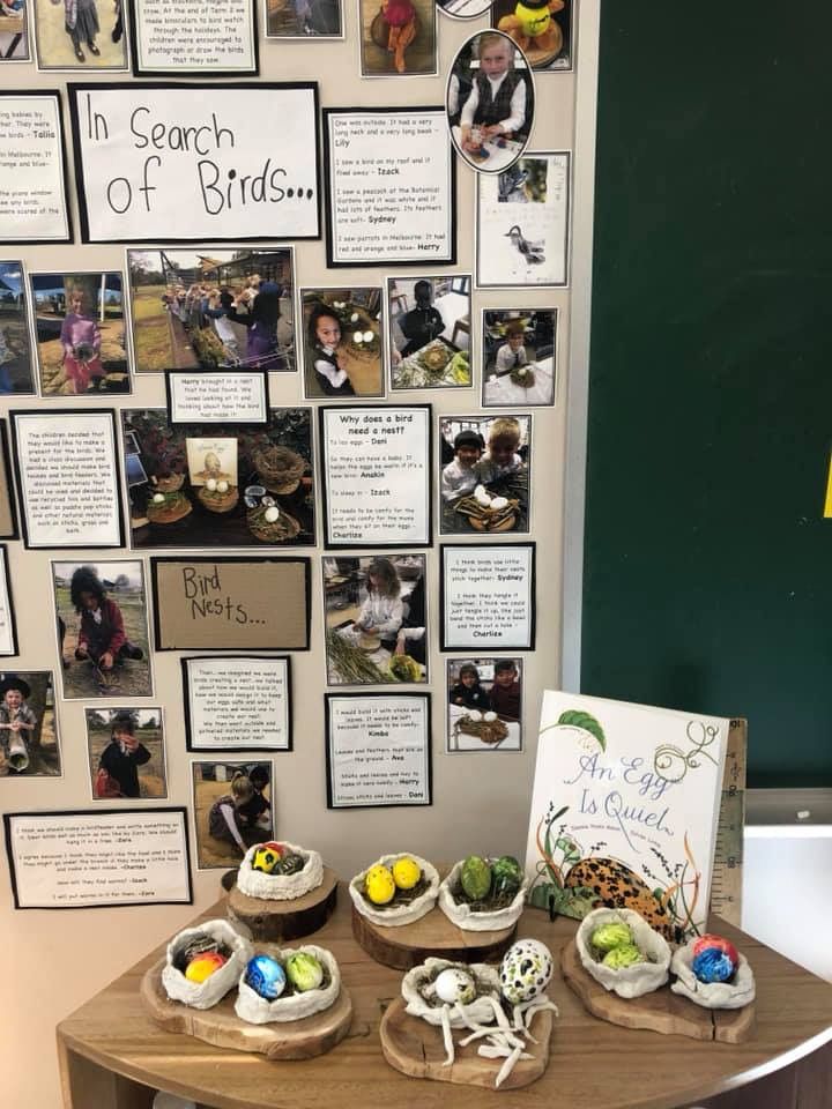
max dimension of the wooden tree slice seen at [242, 1031]: 24 cm.
viewer distance to the small wooden stand seen at [658, 1007]: 154 cm.
range the photograph of child seen at [212, 310] to the wooden ruler seen at [732, 831]: 102 cm.
longest side of the small wooden stand seen at [658, 1007]: 23 cm.
